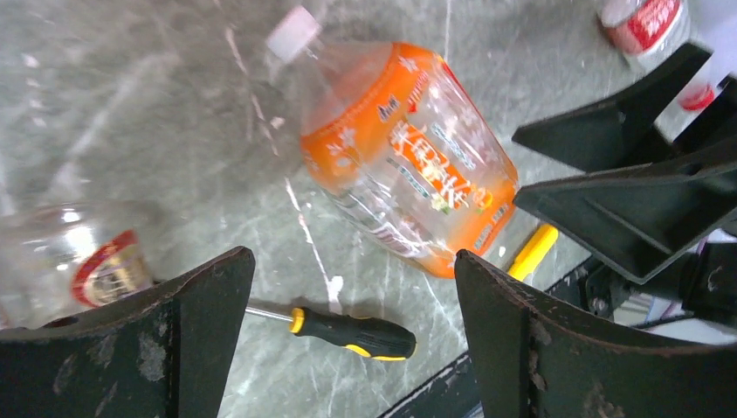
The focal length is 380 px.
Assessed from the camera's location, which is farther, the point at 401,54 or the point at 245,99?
the point at 245,99

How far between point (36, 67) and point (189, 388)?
196 millimetres

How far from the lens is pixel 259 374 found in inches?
10.46

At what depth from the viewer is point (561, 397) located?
6.7cm

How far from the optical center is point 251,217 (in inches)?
9.89

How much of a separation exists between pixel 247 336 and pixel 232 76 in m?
0.172

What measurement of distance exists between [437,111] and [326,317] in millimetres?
159

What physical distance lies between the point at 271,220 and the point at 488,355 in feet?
0.606

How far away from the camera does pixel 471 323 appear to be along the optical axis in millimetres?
124

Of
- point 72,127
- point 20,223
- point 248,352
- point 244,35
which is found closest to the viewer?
point 20,223

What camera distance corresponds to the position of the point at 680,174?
172 millimetres

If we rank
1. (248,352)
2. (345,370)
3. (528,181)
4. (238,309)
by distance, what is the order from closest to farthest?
(238,309) < (248,352) < (345,370) < (528,181)

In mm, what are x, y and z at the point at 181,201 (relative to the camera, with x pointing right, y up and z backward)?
(-115, 5, -230)

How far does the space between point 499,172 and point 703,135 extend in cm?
11.9

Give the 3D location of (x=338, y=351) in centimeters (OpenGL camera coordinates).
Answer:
(-2.4, -11.2, -29.4)

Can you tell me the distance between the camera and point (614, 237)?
0.208m

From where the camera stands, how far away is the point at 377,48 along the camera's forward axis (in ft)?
0.711

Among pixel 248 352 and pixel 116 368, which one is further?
pixel 248 352

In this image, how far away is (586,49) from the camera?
1.294ft

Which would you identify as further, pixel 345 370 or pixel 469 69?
pixel 469 69

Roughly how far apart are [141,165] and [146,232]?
3.9cm

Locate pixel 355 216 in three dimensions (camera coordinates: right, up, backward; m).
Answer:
(-0.008, -0.005, -0.238)

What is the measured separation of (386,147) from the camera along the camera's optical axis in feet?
0.728
